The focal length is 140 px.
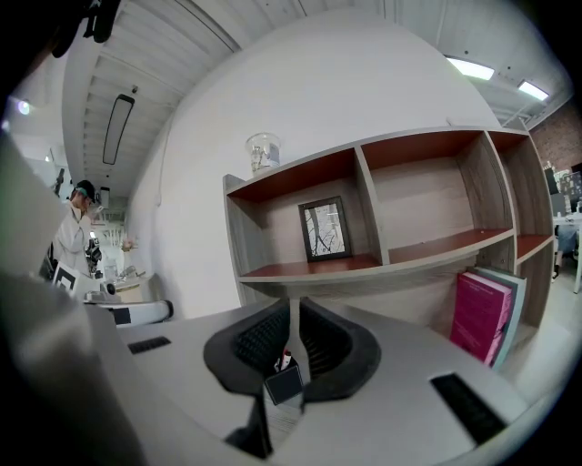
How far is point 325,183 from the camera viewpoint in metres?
0.35

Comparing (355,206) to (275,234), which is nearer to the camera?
(355,206)

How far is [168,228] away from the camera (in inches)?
29.51

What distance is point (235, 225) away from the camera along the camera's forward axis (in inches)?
12.98

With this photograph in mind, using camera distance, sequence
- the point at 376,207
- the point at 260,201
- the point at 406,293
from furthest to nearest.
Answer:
the point at 260,201 → the point at 406,293 → the point at 376,207

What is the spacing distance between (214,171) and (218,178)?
6.1 cm

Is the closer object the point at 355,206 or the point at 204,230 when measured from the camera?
the point at 355,206

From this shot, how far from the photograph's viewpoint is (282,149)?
0.40 meters

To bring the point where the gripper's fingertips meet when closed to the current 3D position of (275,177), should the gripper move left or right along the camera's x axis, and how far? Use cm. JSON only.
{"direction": "left", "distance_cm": 3.0}

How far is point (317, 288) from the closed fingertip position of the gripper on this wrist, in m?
0.28

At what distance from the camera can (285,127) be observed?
402mm

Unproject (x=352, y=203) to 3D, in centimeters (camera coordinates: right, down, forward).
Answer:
(15.0, -7.2, 32.6)

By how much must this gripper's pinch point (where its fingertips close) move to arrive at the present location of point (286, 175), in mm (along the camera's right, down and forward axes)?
(-5, -172, 169)

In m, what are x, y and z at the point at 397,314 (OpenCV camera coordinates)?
(0.276, 0.216, 0.277)

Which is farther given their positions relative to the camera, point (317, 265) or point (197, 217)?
point (197, 217)

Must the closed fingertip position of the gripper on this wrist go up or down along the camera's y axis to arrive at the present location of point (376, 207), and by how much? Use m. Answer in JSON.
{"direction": "up", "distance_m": 0.092}

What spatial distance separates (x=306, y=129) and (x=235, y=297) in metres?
0.64

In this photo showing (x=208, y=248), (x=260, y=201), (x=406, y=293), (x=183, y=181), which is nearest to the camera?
(x=406, y=293)

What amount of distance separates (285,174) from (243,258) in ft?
0.74

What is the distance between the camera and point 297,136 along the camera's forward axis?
384 mm

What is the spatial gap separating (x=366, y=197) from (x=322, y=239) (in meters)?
0.15

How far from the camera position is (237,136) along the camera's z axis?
1.609 feet

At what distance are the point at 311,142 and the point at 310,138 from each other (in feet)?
0.05

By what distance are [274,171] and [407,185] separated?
1.045ft

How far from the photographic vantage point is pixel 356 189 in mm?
323

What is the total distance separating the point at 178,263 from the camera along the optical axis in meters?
0.68

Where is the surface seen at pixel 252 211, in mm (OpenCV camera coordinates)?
(-120, -61, 399)
